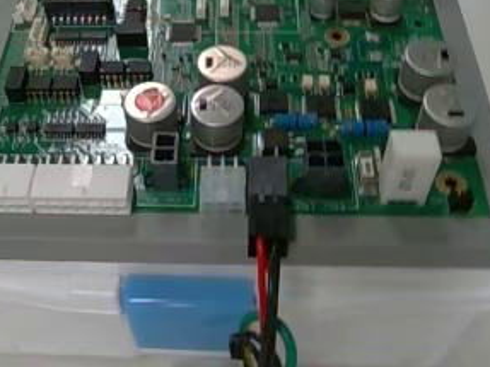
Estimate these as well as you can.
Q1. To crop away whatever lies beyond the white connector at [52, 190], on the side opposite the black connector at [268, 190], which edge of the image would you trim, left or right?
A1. left

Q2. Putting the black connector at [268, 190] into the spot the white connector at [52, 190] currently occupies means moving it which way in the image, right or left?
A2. left

